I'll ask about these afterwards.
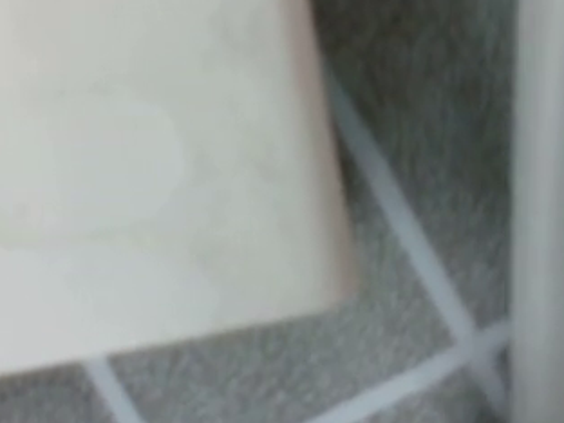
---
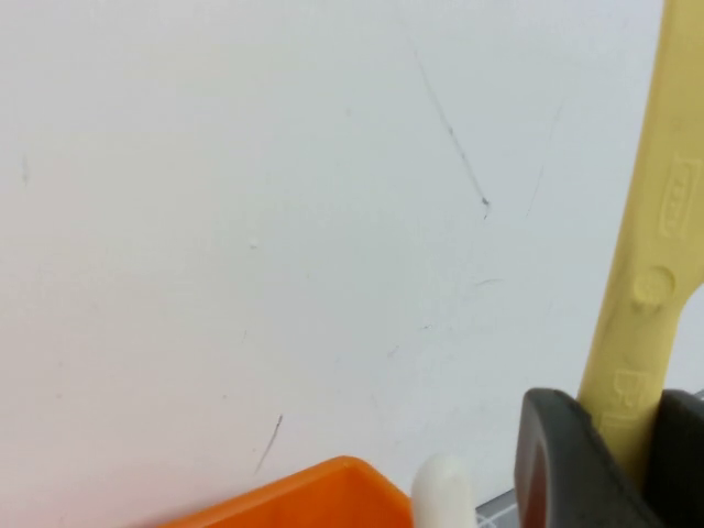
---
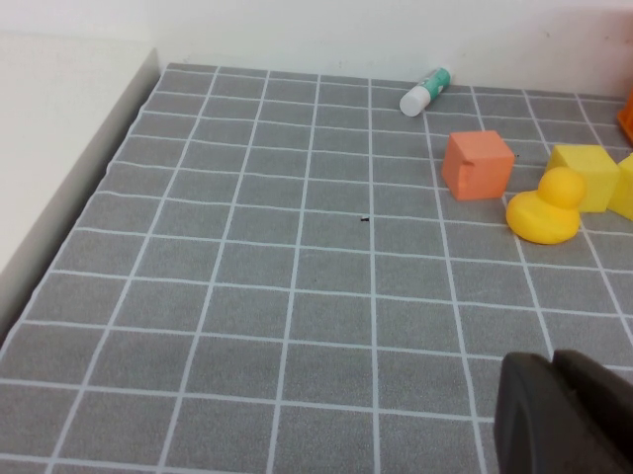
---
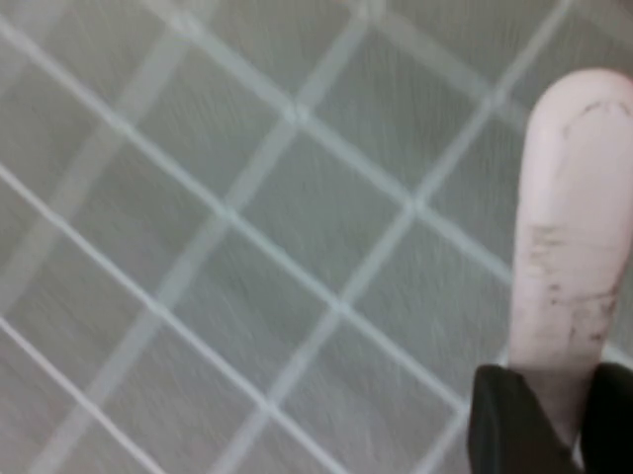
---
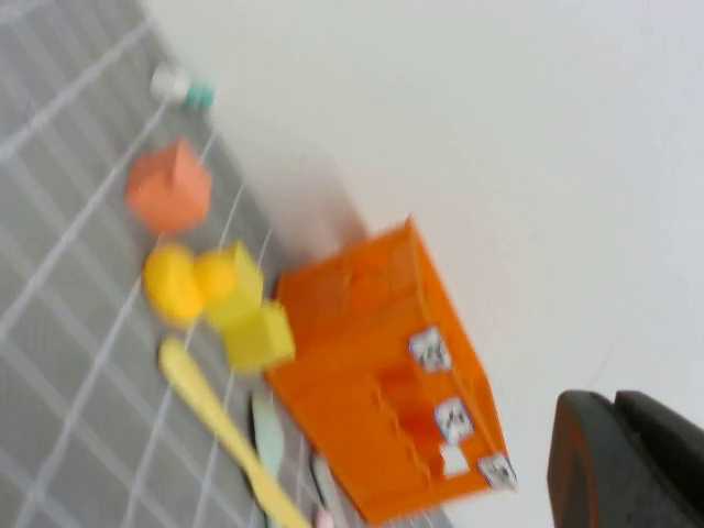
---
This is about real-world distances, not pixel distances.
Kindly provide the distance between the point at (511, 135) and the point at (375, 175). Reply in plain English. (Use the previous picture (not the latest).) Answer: They're about 0.049 m apart.
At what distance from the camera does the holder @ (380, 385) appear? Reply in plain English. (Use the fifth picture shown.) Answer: I'd say 0.496 m.
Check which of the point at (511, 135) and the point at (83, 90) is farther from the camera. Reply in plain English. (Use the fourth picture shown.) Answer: The point at (83, 90) is further away.
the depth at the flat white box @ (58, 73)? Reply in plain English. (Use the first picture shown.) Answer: Estimated at 0.084 m.
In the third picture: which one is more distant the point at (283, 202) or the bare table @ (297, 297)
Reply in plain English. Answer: The point at (283, 202), I'd say.
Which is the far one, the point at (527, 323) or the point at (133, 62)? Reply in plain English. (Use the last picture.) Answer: The point at (527, 323) is the farther one.
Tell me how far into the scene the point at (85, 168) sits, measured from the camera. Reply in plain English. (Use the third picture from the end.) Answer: That's 0.456 m.
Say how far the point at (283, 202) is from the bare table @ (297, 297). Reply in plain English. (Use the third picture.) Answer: It's about 0.097 m.
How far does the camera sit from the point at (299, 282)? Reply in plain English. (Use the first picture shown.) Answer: Estimated at 0.089 m.
